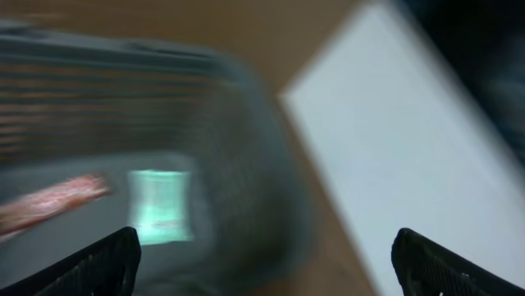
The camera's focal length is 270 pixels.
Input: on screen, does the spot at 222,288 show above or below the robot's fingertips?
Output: below
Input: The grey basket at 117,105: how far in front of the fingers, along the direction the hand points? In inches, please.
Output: approx. 11.4 in
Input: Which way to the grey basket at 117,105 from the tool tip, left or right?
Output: left
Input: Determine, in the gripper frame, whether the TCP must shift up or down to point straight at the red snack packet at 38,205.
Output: down
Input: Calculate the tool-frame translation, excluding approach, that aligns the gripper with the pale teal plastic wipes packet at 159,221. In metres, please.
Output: left: 0.180 m; down: 0.243 m
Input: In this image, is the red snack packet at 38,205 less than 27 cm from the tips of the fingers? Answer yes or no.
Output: no
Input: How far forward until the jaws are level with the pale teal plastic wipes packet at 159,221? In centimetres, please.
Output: approx. 28.4 cm
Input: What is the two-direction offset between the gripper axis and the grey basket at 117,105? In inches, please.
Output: left: 8.1 in; down: 1.5 in
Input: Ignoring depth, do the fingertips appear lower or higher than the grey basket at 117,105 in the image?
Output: lower
